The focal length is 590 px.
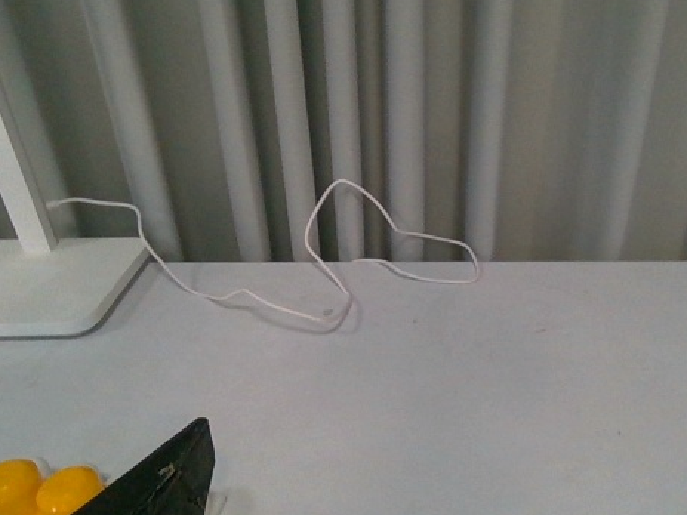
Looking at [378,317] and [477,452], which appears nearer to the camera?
[477,452]

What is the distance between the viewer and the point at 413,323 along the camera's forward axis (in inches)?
18.84

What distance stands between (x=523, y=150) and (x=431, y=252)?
13.3 cm

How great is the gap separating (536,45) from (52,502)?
49.5 cm

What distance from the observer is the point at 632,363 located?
0.41 meters

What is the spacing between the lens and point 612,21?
0.51 m

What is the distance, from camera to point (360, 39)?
523mm

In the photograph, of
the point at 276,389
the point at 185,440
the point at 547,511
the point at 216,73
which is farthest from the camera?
the point at 216,73

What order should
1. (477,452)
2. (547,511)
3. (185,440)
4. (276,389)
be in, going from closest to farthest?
(185,440), (547,511), (477,452), (276,389)

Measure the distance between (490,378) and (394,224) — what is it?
0.21 meters

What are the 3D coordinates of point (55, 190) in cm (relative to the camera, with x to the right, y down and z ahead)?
(-28.2, -6.5, 60.9)

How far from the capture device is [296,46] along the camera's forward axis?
0.52 meters

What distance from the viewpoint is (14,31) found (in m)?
0.56

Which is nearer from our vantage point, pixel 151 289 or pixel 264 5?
pixel 264 5

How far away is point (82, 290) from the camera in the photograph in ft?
1.72

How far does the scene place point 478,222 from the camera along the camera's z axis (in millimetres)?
578

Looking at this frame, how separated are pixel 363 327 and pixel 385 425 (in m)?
0.11

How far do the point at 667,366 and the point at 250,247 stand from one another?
40.7cm

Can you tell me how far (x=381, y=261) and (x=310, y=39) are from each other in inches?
8.22

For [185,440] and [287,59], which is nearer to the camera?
[185,440]

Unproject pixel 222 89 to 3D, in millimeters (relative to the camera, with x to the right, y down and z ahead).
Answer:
(-107, -150, 553)

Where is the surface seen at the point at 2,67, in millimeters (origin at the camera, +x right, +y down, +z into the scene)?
(-295, -164, 550)

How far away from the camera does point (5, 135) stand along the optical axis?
0.53 m
